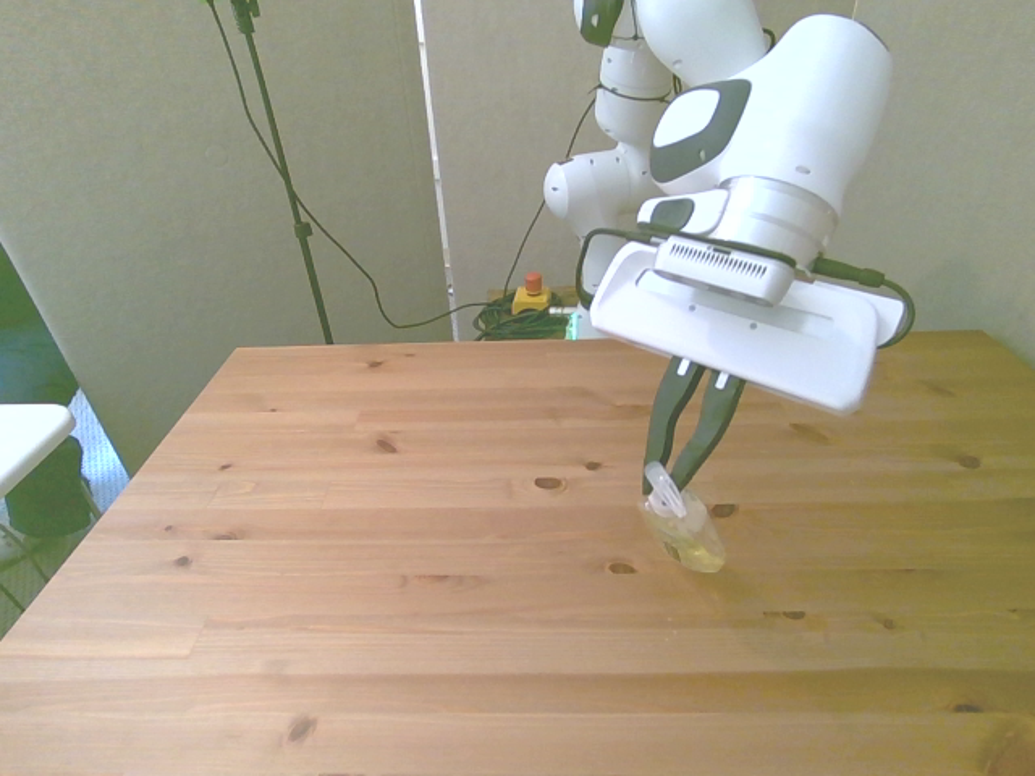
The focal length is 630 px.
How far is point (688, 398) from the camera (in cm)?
45.5
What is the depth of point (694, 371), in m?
0.449
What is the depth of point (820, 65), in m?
0.409
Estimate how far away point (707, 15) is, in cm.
59.6
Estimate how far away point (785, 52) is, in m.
0.432
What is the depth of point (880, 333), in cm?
39.0
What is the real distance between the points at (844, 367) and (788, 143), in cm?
15.1
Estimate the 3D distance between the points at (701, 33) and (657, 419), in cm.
39.9
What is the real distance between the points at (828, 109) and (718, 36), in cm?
25.4
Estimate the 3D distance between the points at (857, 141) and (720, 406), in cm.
19.2
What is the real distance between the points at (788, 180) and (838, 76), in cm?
7.2
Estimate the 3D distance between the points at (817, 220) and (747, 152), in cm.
6.7
